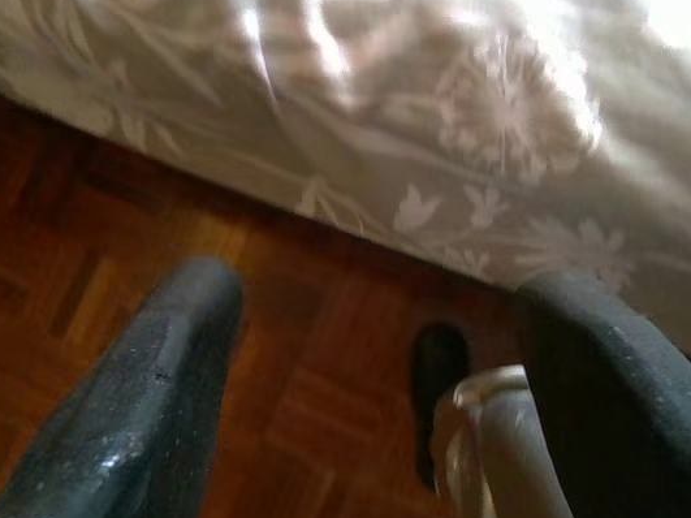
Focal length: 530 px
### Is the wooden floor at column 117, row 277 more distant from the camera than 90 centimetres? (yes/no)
No

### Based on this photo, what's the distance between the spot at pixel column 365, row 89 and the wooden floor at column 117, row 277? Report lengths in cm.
55.2 centimetres

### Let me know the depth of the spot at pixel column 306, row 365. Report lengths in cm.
68.4 centimetres

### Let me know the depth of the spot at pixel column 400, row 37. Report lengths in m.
0.283 metres

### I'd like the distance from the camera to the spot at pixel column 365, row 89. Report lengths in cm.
29.5 centimetres

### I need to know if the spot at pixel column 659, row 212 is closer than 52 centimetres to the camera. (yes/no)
Yes

